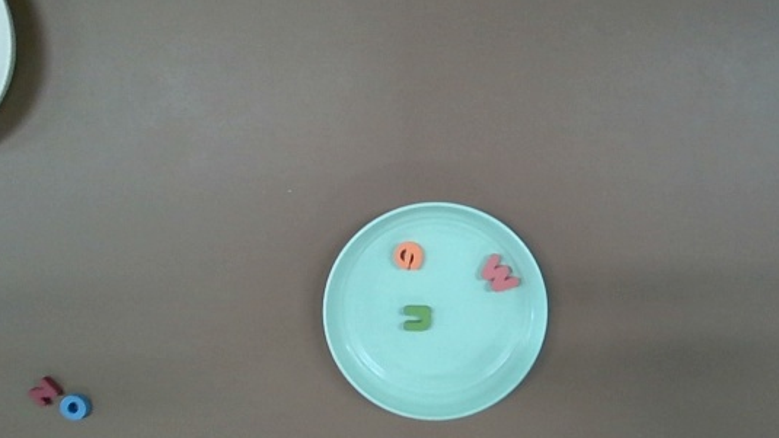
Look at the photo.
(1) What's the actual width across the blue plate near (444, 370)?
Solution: 19.8 centimetres.
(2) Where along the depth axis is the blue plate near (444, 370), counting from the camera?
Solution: 52.9 centimetres.
